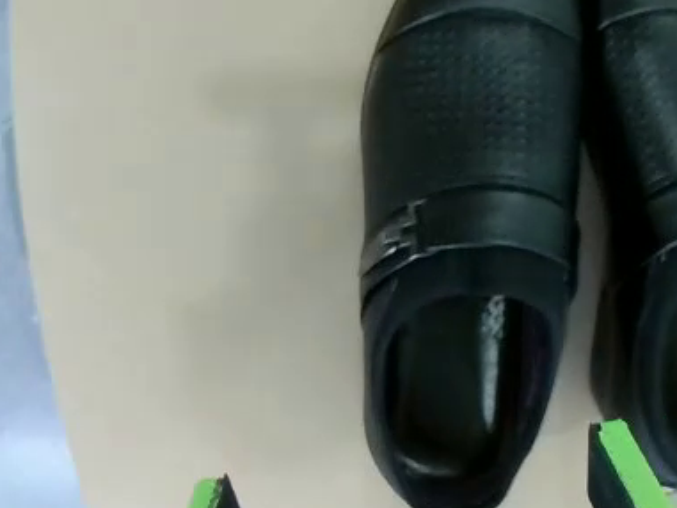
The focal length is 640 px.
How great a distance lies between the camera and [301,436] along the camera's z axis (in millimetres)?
335

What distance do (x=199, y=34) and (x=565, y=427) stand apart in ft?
0.909

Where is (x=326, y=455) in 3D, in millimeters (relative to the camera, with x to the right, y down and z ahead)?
(-8, 109, 337)

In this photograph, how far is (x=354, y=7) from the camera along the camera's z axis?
0.914ft

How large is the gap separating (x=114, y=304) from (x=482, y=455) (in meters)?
0.198

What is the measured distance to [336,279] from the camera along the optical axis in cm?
31.1

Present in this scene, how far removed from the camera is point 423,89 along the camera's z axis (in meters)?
0.246

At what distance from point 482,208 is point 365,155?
7.5cm

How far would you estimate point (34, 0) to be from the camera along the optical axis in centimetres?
28.2

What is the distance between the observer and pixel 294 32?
282mm

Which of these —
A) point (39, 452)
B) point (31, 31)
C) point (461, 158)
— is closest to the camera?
point (461, 158)

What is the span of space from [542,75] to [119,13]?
0.196 m

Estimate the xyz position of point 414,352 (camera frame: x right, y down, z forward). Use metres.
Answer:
(0.030, 0.038, 0.246)

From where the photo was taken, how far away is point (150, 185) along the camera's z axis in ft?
0.996

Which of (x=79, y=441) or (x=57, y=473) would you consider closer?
(x=79, y=441)

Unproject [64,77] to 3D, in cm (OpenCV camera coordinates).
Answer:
(-13.6, -8.8, 29.1)

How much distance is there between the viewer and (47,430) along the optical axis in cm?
132.6

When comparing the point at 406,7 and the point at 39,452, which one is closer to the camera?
the point at 406,7

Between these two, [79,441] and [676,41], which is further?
[79,441]

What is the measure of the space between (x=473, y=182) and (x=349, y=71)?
9.5 centimetres

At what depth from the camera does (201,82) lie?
290 millimetres

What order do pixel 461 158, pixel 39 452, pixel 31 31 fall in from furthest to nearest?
1. pixel 39 452
2. pixel 31 31
3. pixel 461 158

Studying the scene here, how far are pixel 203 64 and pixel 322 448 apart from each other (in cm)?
20.7
